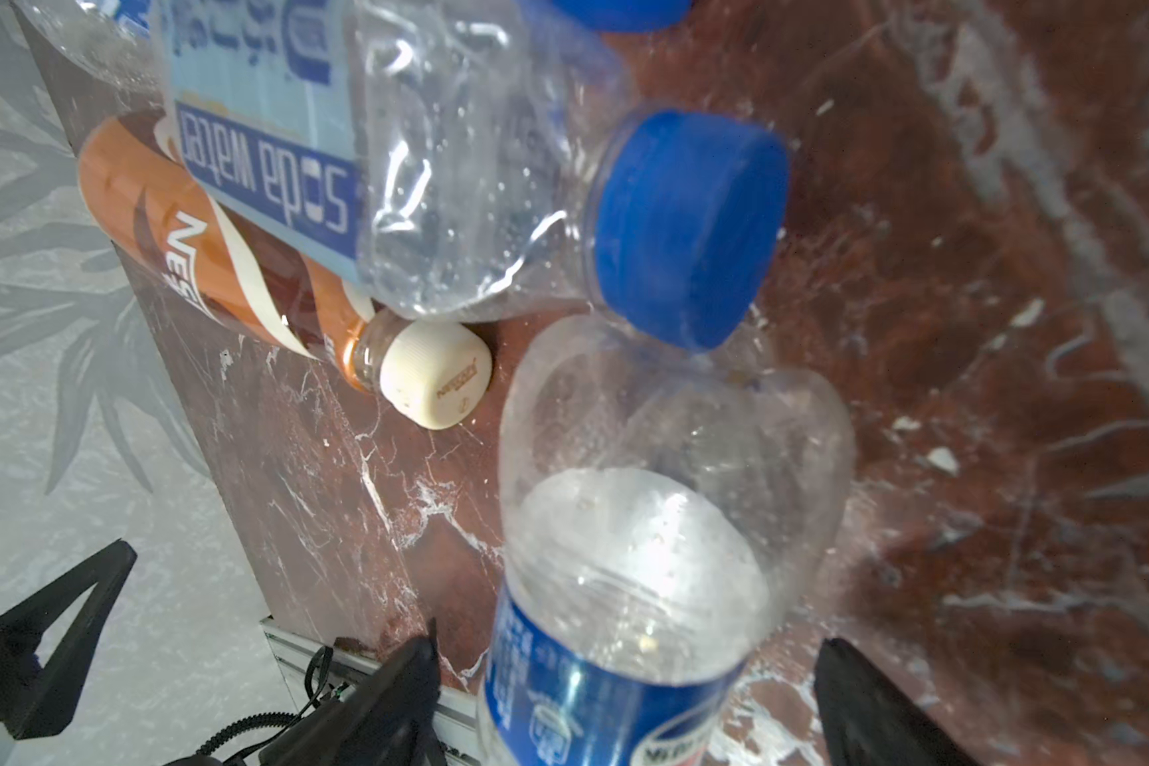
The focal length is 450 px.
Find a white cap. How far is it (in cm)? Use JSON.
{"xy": [436, 367], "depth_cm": 13.7}
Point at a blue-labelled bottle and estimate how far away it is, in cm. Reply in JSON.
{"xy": [440, 142], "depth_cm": 7.2}
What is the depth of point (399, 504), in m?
0.232
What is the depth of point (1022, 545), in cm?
8.2
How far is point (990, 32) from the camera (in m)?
0.068
